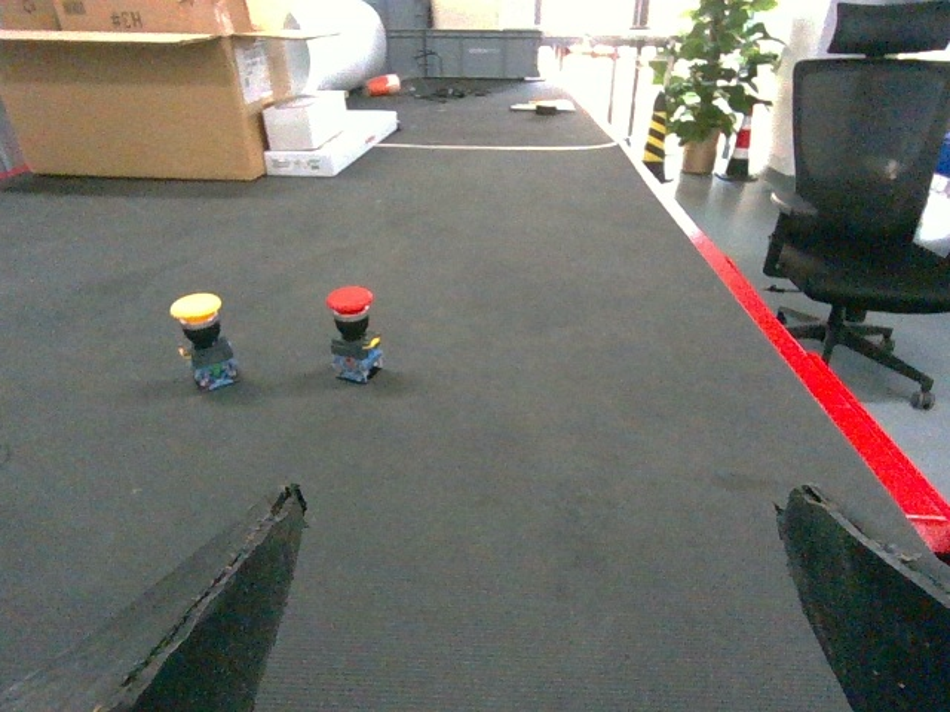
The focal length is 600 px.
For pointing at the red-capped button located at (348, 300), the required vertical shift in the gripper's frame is down.
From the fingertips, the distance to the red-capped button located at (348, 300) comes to 17 in.
